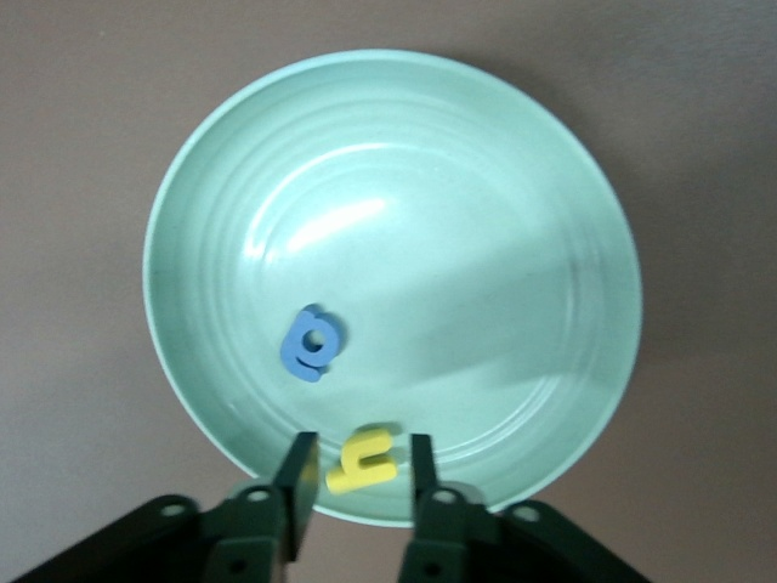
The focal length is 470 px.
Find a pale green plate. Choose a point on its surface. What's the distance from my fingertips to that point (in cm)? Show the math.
Where the fingertips would meet: at (362, 474), depth ≈ 16.4 cm
Pale green plate: at (244, 159), depth ≈ 18.9 cm
Ahead = object depth − fingertip depth = 18.9 − 16.4 = 2.5 cm
Right of the fingertips ≈ -4.9 cm
Down from the fingertips ≈ -11.7 cm
Distance = √(ahead² + right² + down²) = √(2.5² + (-4.9)² + (-11.7)²) = 12.9 cm
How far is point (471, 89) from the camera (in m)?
0.158
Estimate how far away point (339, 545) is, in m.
0.262
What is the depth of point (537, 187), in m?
0.175
